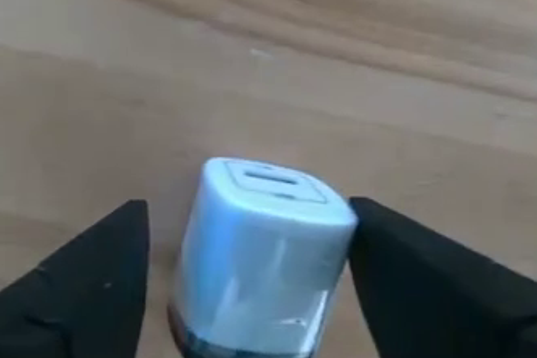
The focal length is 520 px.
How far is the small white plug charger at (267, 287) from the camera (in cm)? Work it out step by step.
Real size ≈ 2.9 cm
Edge pixels: (176, 263), (331, 304)
Size in pixels = sqrt((331 - 176)^2 + (304 - 263)^2) = 160 px
Distance from the camera = focal length * real size / size in pixels = 520 * 2.9 / 160 = 9.4 cm
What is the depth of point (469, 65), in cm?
12.7
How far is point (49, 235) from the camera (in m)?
0.12
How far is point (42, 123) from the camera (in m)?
0.11
